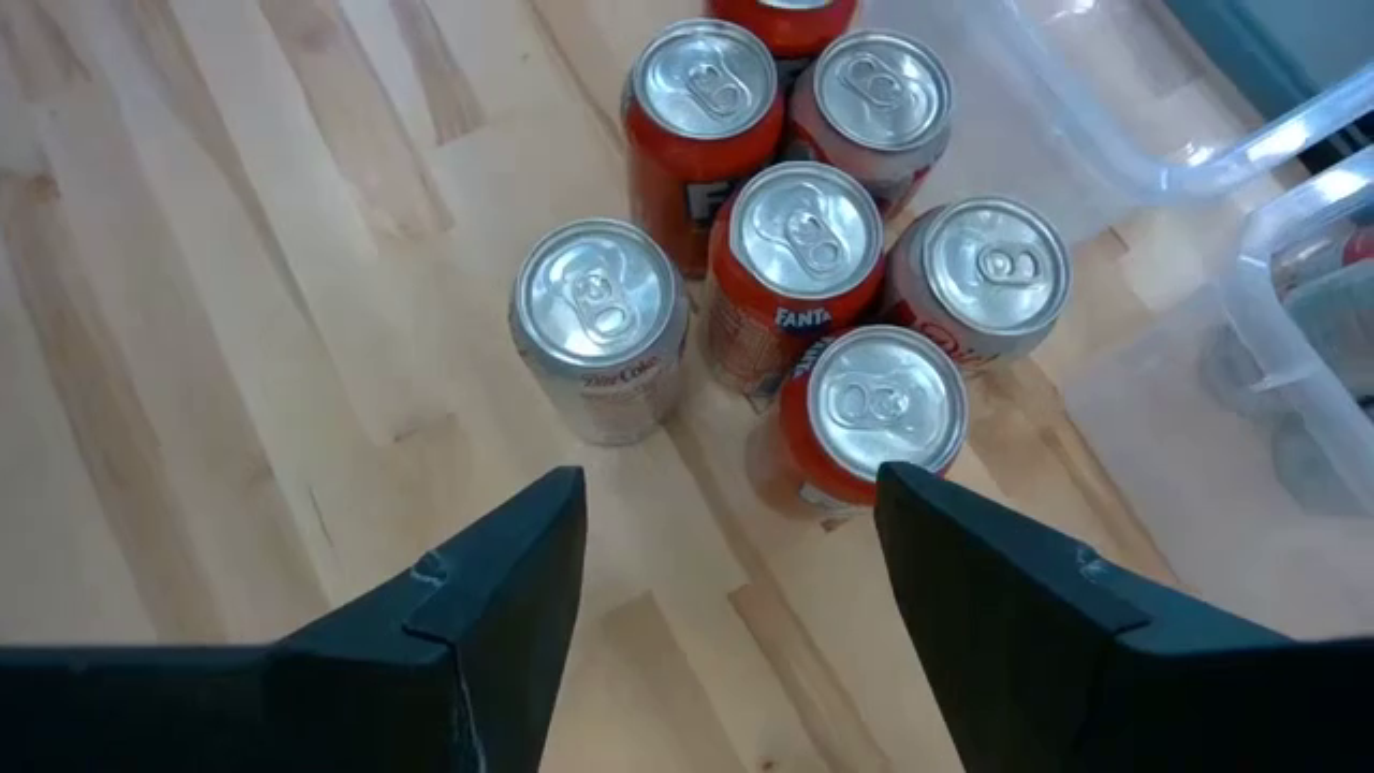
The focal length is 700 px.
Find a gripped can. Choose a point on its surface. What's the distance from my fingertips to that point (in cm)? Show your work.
Where the fingertips would meet: pixel (750, 505), depth ≈ 10.9 cm
Gripped can: pixel (597, 299), depth ≈ 23.8 cm
Ahead = object depth - fingertip depth = 23.8 - 10.9 = 12.9 cm
Right of the fingertips ≈ -3.9 cm
Down from the fingertips ≈ -4.8 cm
Distance = √(ahead² + right² + down²) = √(12.9² + (-3.9)² + (-4.8)²) = 14.3 cm
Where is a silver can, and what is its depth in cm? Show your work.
Position in the image: (980, 269)
Edge pixels: (905, 232), (1053, 323)
Size in pixels = √((1053 - 905)² + (323 - 232)²) = 174 px
Physical size ≈ 6.1 cm
Depth = focal length × physical size / size in pixels = 700 × 6.1 / 174 = 24.5 cm
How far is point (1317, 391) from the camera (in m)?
0.212
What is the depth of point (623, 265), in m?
0.242
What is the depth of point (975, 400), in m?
0.362
